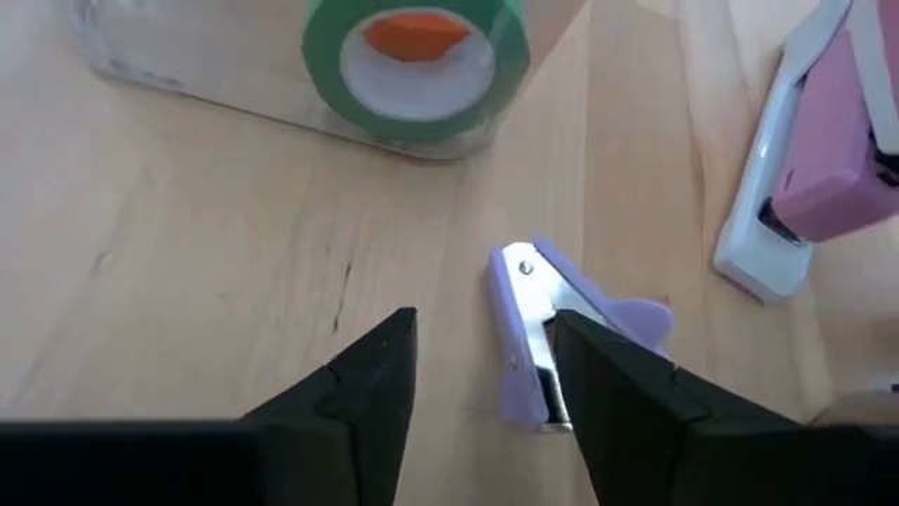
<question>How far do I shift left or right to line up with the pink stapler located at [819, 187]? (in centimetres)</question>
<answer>right 10.6</answer>
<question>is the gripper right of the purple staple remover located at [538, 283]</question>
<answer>nope</answer>
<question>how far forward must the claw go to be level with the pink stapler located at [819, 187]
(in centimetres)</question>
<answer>4.4</answer>
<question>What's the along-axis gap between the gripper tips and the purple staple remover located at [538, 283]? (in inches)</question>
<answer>1.0</answer>
